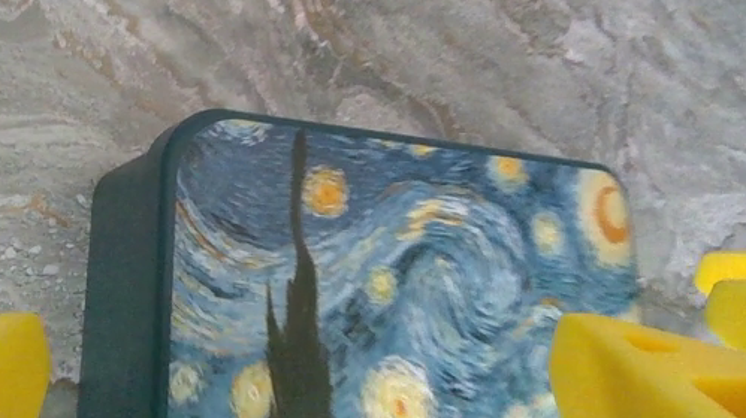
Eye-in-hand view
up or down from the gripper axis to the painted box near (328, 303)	Down.
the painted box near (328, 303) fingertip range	4.4 cm.
